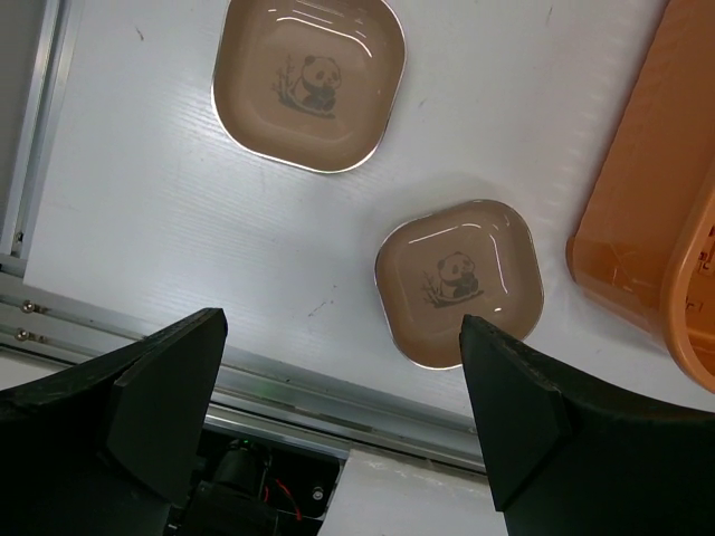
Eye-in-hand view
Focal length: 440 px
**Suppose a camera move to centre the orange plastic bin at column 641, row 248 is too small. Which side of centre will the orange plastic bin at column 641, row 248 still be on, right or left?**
right

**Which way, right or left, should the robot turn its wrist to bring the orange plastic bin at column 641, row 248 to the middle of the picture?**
right

